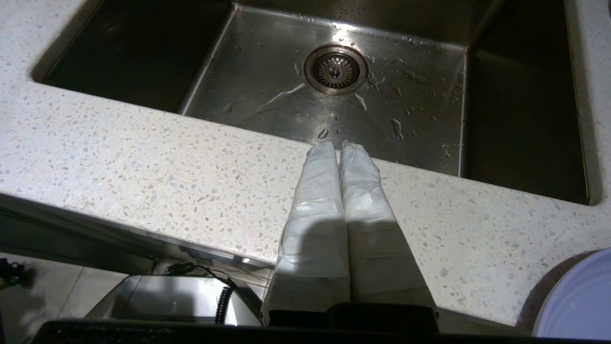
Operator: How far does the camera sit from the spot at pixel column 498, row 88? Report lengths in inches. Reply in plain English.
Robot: I'd say 17.7 inches.
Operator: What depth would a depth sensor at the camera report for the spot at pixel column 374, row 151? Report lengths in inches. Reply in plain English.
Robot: Estimated at 20.2 inches.
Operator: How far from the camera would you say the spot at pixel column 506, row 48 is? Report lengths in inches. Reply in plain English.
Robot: 17.8 inches from the camera.
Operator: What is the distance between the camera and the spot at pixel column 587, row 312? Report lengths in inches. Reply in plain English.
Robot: Close to 7.7 inches.
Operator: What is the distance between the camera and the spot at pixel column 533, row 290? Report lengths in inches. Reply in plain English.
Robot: 7.9 inches from the camera.
